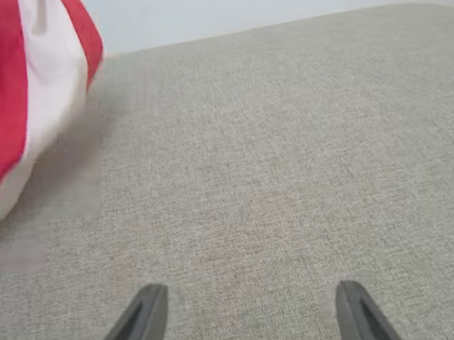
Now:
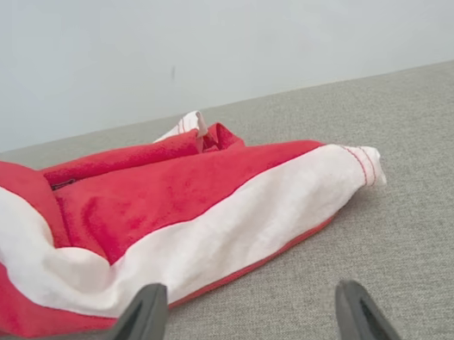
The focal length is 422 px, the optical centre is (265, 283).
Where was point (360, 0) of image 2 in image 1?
out of view
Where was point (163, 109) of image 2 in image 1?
hidden
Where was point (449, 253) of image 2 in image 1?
[230, 191]
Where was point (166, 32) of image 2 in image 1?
out of view
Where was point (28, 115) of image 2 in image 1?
out of view
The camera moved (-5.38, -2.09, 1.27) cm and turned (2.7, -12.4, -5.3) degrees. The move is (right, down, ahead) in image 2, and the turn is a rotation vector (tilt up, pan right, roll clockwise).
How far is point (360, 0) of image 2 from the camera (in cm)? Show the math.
Match in image 1: out of view, so can't triangulate
Depth ~ 52.1 cm
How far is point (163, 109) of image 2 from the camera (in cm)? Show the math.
Match in image 1: hidden, so can't triangulate
Depth ~ 60.4 cm
